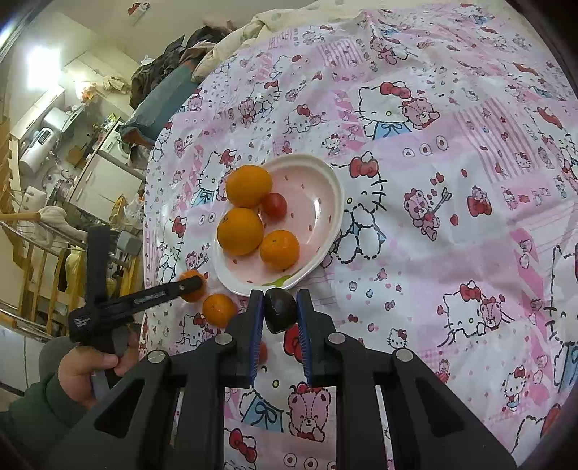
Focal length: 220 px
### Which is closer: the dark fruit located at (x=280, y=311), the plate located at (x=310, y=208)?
Checking the dark fruit located at (x=280, y=311) against the plate located at (x=310, y=208), the one with less depth is the dark fruit.

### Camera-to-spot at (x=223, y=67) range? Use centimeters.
In camera coordinates, the spot at (x=223, y=67) has a depth of 53.8 centimetres.

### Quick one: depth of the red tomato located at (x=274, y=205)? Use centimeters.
The red tomato located at (x=274, y=205) lies at roughly 28.0 centimetres from the camera.

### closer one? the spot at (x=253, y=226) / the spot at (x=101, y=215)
The spot at (x=253, y=226) and the spot at (x=101, y=215) differ in depth, and the closer of them is the spot at (x=253, y=226).

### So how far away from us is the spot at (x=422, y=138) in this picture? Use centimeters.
The spot at (x=422, y=138) is at a depth of 19.9 centimetres.

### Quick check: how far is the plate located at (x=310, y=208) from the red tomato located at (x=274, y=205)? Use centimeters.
A straight line from the plate located at (x=310, y=208) to the red tomato located at (x=274, y=205) would be 4.6 centimetres long.

